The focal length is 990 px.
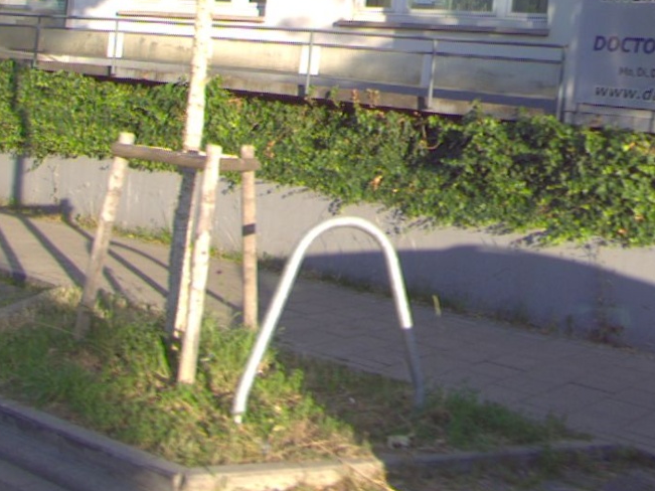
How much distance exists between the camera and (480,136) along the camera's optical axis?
805 cm

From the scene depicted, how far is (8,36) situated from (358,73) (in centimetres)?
550

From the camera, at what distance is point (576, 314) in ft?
23.1

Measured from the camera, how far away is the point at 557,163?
292 inches

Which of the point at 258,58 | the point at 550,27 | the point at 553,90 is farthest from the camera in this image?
the point at 258,58

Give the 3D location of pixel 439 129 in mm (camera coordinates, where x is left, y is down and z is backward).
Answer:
(-990, -985, -8700)

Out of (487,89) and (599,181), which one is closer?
(599,181)

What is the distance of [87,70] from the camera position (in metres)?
11.7

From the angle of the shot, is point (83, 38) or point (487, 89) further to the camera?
point (83, 38)

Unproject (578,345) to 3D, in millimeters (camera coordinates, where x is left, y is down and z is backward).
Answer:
(-1757, 681, -6830)

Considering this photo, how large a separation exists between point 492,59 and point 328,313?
144 inches

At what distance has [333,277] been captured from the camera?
335 inches

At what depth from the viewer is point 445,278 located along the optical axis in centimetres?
779

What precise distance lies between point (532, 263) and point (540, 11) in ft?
11.8

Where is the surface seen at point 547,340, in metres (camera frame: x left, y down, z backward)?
(-1.55, 0.65, -6.90)

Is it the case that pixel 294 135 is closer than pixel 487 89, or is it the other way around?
pixel 487 89

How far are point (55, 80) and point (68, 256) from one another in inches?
147

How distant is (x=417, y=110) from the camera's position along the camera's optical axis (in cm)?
869

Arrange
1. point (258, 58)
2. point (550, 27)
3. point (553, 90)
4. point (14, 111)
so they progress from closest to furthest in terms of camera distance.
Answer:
point (553, 90), point (550, 27), point (258, 58), point (14, 111)

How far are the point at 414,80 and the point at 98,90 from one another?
14.9 ft

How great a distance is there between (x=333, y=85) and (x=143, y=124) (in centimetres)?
204

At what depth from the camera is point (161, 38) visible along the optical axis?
10.8 meters

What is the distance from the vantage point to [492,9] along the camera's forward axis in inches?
395
